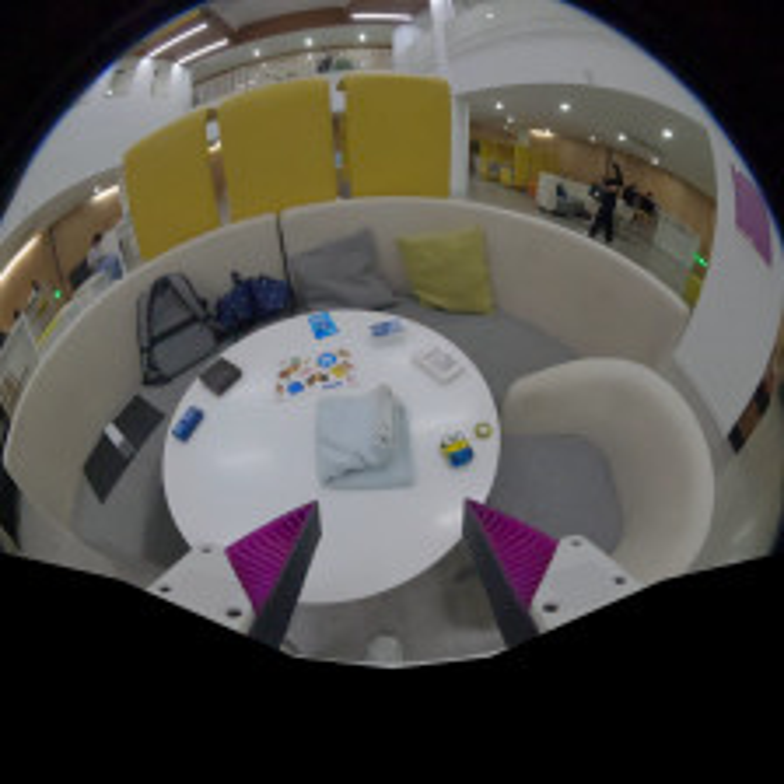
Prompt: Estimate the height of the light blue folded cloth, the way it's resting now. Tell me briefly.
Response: It stands 5.3cm high.

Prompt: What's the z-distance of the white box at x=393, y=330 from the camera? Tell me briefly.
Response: Roughly 82.4cm.

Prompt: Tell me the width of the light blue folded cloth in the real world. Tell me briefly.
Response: The light blue folded cloth: about 18.7cm.

